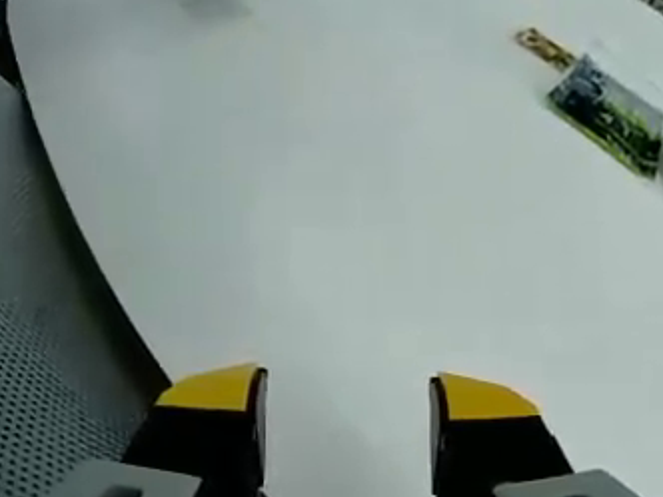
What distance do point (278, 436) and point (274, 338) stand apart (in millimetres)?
41

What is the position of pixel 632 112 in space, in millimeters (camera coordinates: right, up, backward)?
(287, 118, -312)

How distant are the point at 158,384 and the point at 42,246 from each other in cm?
9.1

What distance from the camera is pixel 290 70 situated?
265 millimetres

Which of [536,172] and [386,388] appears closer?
[386,388]

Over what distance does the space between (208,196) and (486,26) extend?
0.330 metres

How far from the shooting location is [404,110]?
0.259 metres

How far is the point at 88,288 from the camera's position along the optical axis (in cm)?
17.0

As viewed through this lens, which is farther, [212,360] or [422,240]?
[422,240]

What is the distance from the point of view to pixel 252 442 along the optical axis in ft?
0.264

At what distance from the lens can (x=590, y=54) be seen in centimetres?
37.8

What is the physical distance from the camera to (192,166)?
21.0cm

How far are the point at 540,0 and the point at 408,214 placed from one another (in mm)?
464

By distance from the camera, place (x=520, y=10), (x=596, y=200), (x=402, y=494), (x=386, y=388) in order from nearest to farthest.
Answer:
1. (x=402, y=494)
2. (x=386, y=388)
3. (x=596, y=200)
4. (x=520, y=10)

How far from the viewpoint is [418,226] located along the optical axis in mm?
210

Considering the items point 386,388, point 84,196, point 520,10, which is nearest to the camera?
point 386,388

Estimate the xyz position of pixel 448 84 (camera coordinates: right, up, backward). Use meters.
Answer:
(0.086, 0.119, -0.285)

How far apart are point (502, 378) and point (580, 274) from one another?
0.276ft

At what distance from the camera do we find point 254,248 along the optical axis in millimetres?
190

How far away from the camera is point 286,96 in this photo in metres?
0.250

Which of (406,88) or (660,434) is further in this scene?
(406,88)

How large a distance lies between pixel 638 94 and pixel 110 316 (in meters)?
0.499

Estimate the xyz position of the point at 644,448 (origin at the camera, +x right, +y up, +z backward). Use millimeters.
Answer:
(153, -110, -153)
